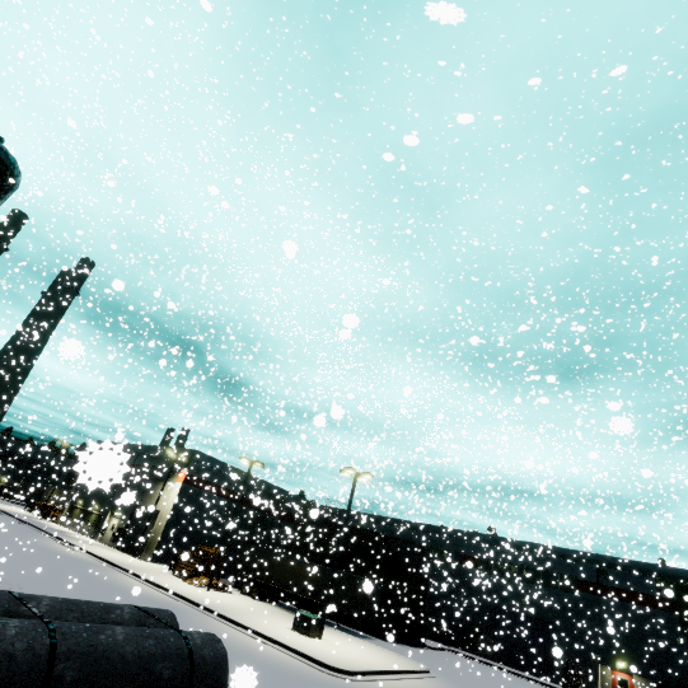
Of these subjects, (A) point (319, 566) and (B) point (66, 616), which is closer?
(B) point (66, 616)

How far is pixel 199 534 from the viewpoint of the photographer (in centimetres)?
4125

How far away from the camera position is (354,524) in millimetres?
51959

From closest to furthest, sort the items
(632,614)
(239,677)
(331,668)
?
(239,677)
(331,668)
(632,614)

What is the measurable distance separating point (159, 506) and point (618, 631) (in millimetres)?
42945

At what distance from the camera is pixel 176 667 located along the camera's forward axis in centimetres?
356

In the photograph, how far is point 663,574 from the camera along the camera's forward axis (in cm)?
3429

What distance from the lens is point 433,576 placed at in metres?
43.7

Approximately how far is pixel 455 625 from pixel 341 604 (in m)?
15.9

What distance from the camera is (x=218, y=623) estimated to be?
823 inches

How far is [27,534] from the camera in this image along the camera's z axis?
110 ft

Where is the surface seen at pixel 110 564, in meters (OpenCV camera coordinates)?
(-17.81, 16.81, 29.79)

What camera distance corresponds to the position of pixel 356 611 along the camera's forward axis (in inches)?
1221

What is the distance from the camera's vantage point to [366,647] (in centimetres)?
2497

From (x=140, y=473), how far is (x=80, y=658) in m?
49.4

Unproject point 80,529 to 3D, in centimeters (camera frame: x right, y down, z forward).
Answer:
(-3096, 2194, 4607)

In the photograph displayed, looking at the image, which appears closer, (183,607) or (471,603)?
(183,607)

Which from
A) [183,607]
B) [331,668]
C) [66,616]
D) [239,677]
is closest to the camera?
[239,677]

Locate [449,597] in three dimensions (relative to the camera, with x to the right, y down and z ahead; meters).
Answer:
(10.93, 26.50, 41.80)

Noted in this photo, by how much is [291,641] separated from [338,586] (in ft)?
44.0

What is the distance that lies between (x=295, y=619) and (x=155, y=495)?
2469 centimetres

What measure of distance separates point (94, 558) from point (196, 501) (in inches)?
459

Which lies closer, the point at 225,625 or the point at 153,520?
the point at 225,625
